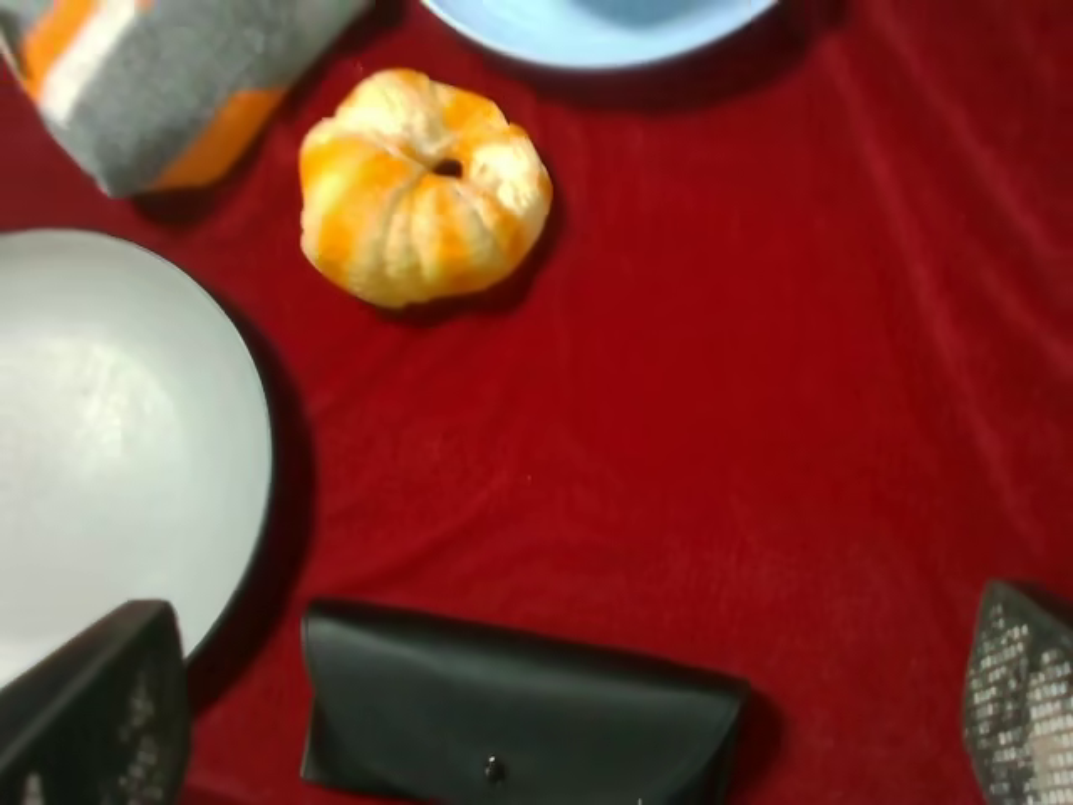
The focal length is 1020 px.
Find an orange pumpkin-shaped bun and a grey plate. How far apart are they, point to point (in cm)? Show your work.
Orange pumpkin-shaped bun: pixel (428, 186), depth ~ 42.6 cm
Grey plate: pixel (101, 455), depth ~ 45.8 cm
Difference in the image plane ~ 18.7 cm
Depth difference = 45.8 - 42.6 = 3.2 cm
Distance = sqrt(difference in the image plane**2 + depth difference**2) = sqrt(18.7**2 + 3.2**2) = 19.0 cm
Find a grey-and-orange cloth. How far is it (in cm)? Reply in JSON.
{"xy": [160, 76], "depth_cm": 44.5}
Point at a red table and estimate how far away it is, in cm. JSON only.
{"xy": [755, 386], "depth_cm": 43.4}
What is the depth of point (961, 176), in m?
0.440
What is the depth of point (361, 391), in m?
0.456
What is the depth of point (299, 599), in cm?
44.1
